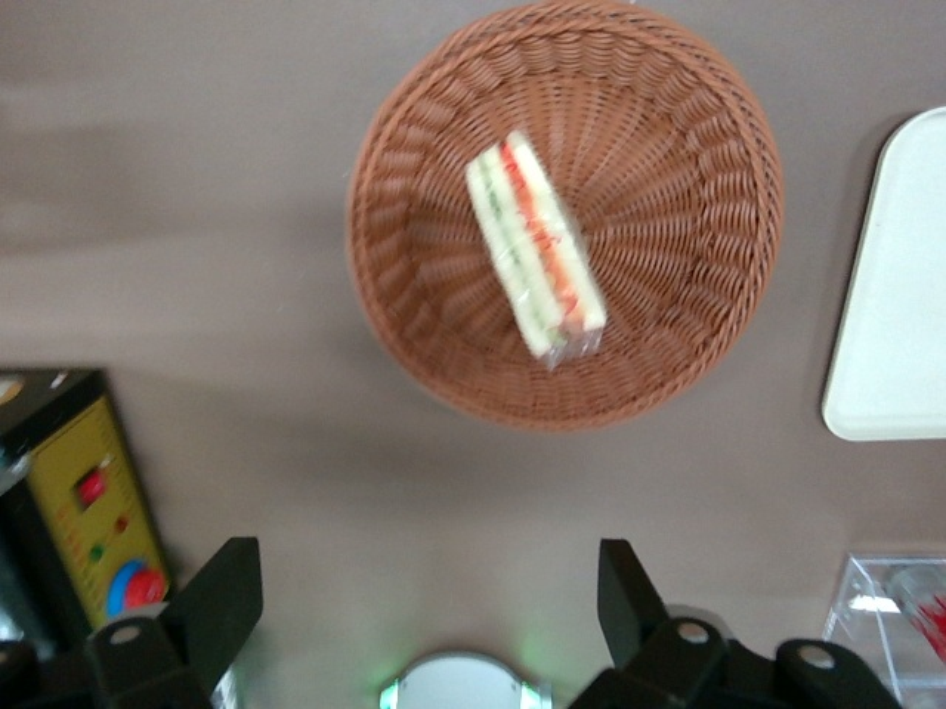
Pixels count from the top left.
Find the basket and give the pixel. (Use 'unknown' if it's out of view.)
(429, 347)
If the hand keeps moving straight where it points, how far until the fingertips are level with the wrapped sandwich? (Use 'unknown' if it's out of view.)
20.8cm
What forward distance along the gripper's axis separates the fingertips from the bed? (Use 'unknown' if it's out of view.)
unknown
